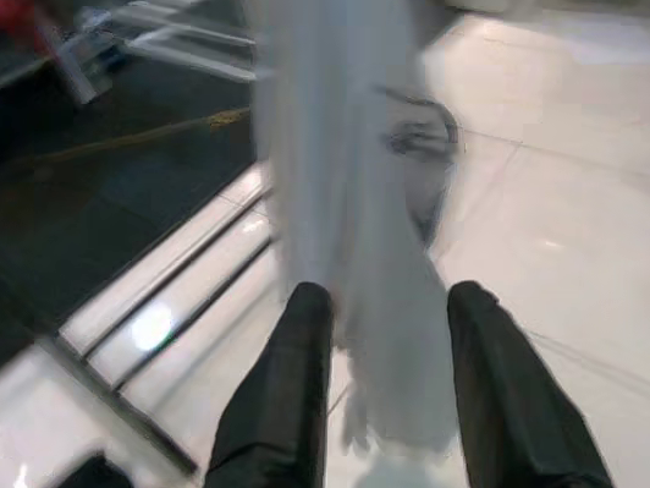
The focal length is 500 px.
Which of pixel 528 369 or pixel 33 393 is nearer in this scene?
pixel 528 369

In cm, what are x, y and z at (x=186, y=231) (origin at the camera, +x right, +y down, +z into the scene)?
(-32.3, -2.9, 116.5)

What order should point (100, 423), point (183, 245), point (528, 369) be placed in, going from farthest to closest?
point (183, 245) > point (100, 423) > point (528, 369)

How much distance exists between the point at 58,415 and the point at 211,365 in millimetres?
276

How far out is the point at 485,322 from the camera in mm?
82

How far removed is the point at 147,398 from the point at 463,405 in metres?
0.931

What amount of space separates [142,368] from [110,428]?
118 mm

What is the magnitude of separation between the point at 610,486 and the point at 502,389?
0.069 ft

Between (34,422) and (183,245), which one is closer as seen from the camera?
(34,422)

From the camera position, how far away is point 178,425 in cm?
86.6

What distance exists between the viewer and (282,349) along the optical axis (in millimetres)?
76

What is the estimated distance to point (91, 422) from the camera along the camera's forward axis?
2.895 ft

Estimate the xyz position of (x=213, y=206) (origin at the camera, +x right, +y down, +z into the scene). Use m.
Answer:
(-0.273, -0.093, 1.220)

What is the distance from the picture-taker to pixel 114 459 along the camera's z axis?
0.837 meters

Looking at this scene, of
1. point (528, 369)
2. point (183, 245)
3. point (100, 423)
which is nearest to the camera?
point (528, 369)

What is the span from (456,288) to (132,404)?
927 millimetres

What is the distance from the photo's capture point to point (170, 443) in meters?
0.806

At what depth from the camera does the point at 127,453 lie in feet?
2.759

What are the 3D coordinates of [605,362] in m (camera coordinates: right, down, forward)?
(0.516, 0.218, 0.874)

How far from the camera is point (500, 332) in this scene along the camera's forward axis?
79 millimetres

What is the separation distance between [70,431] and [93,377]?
10.1 cm

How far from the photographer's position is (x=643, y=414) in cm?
81.4

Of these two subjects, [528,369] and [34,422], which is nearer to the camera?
[528,369]
